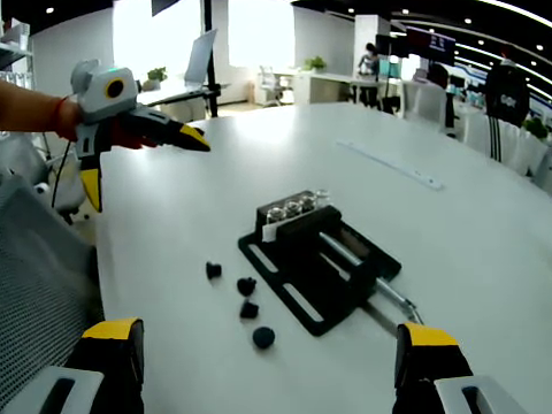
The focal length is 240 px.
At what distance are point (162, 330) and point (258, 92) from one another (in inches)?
196.61

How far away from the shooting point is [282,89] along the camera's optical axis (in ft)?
13.784

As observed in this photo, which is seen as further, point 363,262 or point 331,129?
point 331,129

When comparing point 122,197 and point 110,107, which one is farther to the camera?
point 122,197

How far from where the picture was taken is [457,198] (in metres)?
0.408

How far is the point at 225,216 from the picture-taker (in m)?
0.341

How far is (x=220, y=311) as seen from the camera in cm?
21.4

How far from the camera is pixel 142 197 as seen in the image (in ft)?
1.251

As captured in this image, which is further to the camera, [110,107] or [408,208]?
[408,208]

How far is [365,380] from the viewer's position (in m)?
0.156

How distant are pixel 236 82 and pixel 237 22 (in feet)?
4.214

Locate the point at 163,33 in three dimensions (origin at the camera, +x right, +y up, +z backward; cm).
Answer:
(-181.8, 290.2, -299.5)

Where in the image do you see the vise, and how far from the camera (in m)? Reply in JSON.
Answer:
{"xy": [317, 260], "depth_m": 0.256}

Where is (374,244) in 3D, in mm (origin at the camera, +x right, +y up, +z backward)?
(125, -47, -290)

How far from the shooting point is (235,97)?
15.003 ft

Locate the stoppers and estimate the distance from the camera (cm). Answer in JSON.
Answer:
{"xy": [250, 308], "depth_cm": 21.0}

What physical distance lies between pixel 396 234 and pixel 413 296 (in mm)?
108

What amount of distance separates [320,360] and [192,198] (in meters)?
0.304

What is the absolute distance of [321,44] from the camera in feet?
15.713
